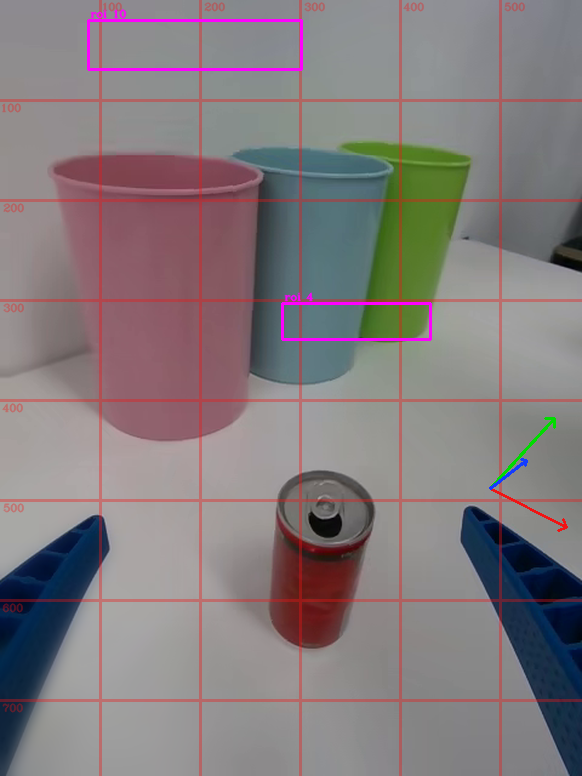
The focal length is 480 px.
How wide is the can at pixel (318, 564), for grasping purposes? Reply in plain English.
The can at pixel (318, 564) measures 4.8 cm across.
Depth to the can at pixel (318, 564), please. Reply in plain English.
The range from the camera to the can at pixel (318, 564) is 24.2 cm.
